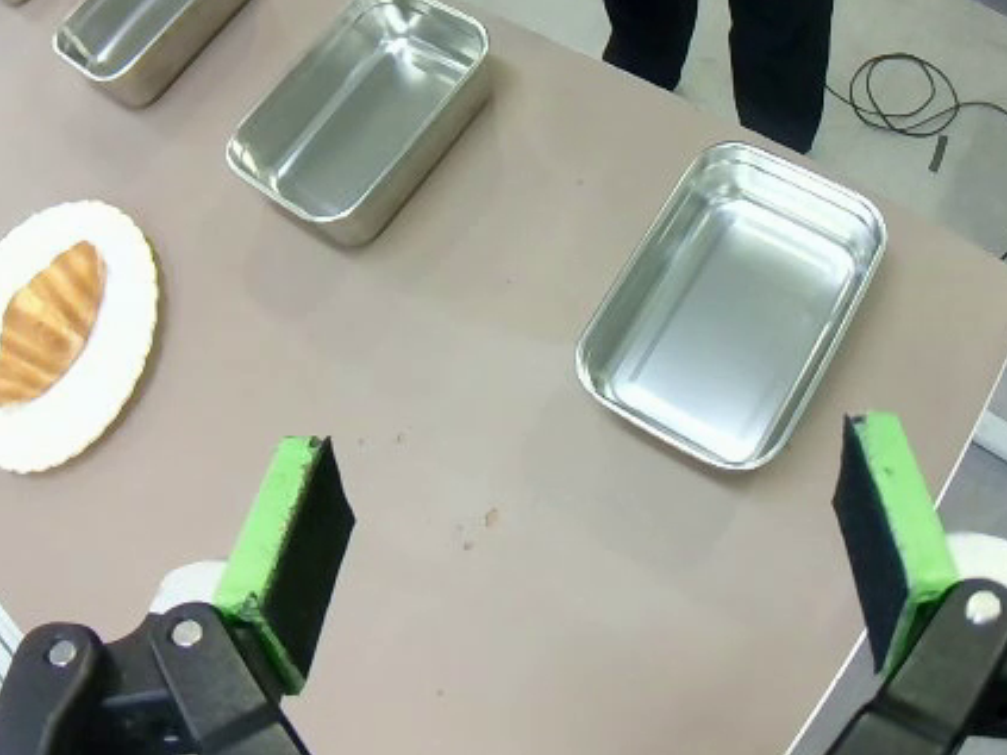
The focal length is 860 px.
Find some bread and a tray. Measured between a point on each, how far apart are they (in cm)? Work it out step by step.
Bread: at (48, 317), depth ≈ 55.4 cm
Tray: at (710, 346), depth ≈ 52.2 cm
Offset in the image plane ≈ 46.9 cm
Depth offset = 55.4 - 52.2 = 3.2 cm
Total distance = sqrt(offset in the image plane^2 + depth offset^2) = sqrt(46.9^2 + 3.2^2) = 47.0 cm
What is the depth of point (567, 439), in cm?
51.0
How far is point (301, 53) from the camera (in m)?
0.67
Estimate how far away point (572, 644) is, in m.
0.46
